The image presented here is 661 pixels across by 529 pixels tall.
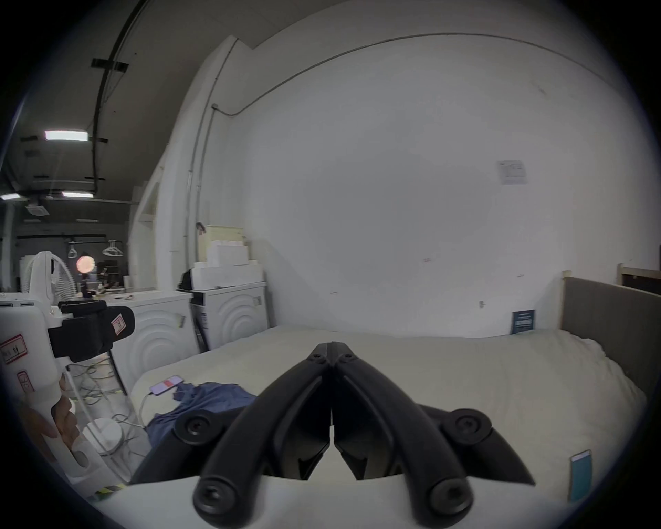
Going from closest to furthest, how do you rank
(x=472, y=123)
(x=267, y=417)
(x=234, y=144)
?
(x=267, y=417), (x=472, y=123), (x=234, y=144)

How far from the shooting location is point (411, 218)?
1127mm

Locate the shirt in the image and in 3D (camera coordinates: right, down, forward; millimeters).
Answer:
(204, 397), at (-460, 484, 508)

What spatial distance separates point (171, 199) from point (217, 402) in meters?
1.992

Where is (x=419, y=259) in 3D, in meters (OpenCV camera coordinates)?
(0.540, -0.030, 1.112)

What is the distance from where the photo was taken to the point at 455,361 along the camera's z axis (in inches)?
26.78

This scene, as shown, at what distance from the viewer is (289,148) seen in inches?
62.06

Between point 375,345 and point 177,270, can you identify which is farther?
point 177,270

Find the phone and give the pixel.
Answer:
(166, 385)

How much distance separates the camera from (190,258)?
5.703ft

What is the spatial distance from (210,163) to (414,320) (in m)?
2.660

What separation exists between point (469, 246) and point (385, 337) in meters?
0.746

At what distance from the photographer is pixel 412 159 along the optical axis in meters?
1.093

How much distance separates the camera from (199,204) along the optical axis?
182.0 centimetres

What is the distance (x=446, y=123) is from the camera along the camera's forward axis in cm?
94.4

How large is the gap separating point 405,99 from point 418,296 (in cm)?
143.4

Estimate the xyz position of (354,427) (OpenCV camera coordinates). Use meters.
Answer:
(0.011, 0.073, 0.068)

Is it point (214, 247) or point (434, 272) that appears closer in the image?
point (434, 272)

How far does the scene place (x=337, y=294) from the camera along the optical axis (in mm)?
1385
